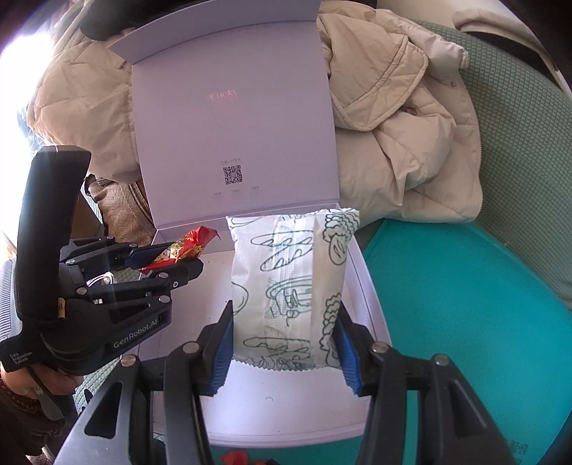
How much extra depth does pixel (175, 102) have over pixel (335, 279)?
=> Approx. 0.084 m
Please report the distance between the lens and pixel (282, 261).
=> Approx. 0.100 m
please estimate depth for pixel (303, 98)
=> Approx. 0.187 m
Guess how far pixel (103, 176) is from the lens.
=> Approx. 0.201 m
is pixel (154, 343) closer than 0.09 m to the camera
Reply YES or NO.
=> NO
